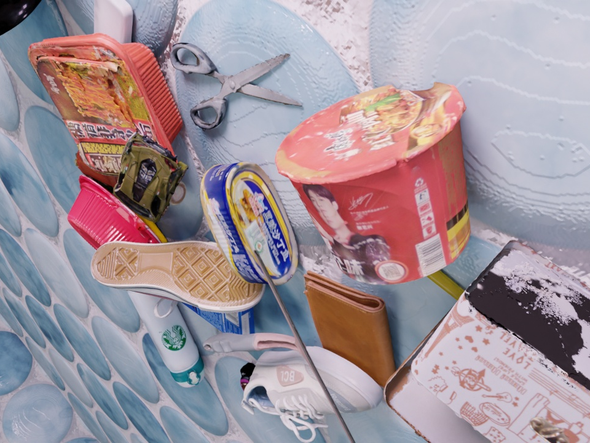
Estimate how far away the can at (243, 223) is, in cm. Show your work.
Edge pixels: (222, 164), (276, 284)
Actual span across the line of sight: about 14.7 cm
Apparent span = sqrt((276 - 222)^2 + (284 - 164)^2) = 132 px
Focal length: about 560 px
Depth = focal length * actual span / apparent span = 560 * 14.7 / 132 = 62.4 cm
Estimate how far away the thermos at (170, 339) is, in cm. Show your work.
Edge pixels: (145, 293), (193, 386)
Actual span across the line of sight: about 18.3 cm
Apparent span = sqrt((193 - 145)^2 + (386 - 293)^2) = 105 px
Depth = focal length * actual span / apparent span = 560 * 18.3 / 105 = 97.6 cm
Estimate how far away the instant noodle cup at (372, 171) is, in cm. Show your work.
Edge pixels: (376, 87), (375, 284)
Actual span across the line of sight: about 14.9 cm
Apparent span = sqrt((376 - 375)^2 + (284 - 87)^2) = 197 px
Depth = focal length * actual span / apparent span = 560 * 14.9 / 197 = 42.4 cm
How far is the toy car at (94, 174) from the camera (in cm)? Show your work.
Edge pixels: (75, 160), (114, 185)
Actual span across the line of sight: about 7.4 cm
Apparent span = sqrt((114 - 75)^2 + (185 - 160)^2) = 46 px
Depth = focal length * actual span / apparent span = 560 * 7.4 / 46 = 90.1 cm
